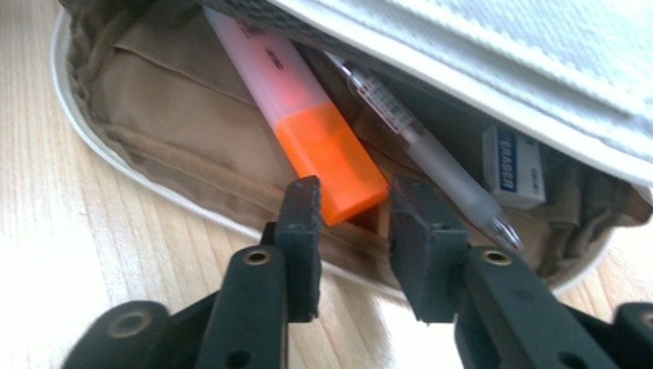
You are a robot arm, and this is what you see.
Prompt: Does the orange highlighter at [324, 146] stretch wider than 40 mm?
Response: No.

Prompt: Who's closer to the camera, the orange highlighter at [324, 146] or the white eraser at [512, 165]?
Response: The orange highlighter.

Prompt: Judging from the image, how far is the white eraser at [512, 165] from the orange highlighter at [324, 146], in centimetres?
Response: 7.4 cm.

